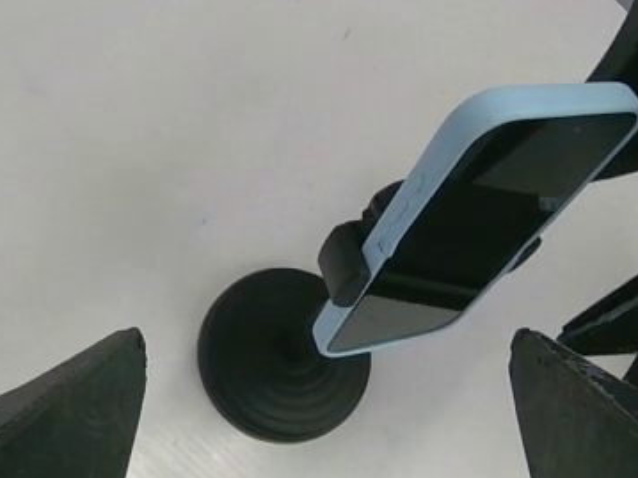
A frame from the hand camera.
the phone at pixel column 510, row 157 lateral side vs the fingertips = Right
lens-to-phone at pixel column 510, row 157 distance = 8.3 inches
